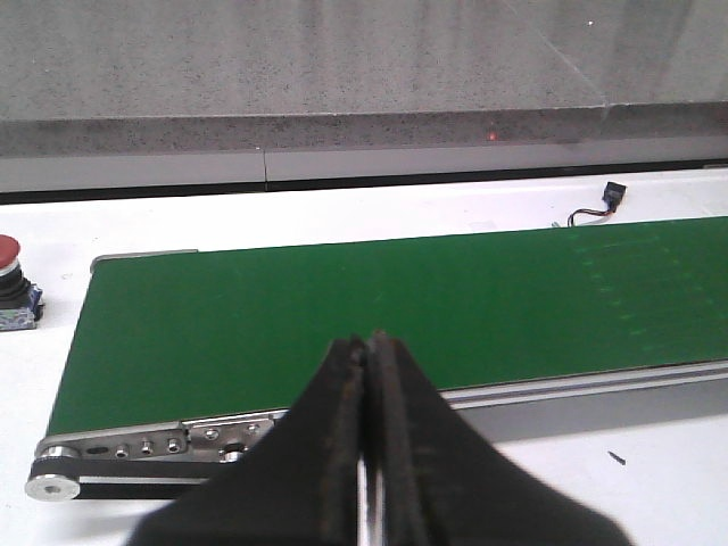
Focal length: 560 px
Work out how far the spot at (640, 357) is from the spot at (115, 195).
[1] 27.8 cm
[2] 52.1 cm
2
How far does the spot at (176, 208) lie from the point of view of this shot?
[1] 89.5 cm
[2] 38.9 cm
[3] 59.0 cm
3
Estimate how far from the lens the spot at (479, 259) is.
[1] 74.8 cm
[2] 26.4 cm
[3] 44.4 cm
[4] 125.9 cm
3
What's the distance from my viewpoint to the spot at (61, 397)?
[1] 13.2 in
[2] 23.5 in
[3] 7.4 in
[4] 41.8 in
1
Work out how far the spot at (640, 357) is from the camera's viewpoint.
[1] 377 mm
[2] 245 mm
1
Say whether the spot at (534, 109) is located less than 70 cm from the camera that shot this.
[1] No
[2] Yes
2
